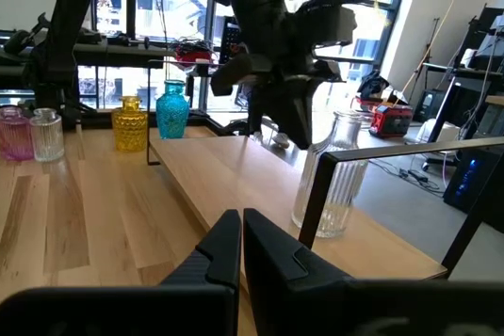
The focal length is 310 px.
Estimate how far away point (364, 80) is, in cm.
453.2
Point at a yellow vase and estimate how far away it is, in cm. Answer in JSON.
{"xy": [129, 119], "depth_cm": 58.8}
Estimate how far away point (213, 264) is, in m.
0.07
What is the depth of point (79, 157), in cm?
55.6
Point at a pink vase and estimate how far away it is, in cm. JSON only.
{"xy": [12, 127], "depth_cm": 49.8}
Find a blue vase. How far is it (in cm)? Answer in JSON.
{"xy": [171, 104], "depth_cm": 63.4}
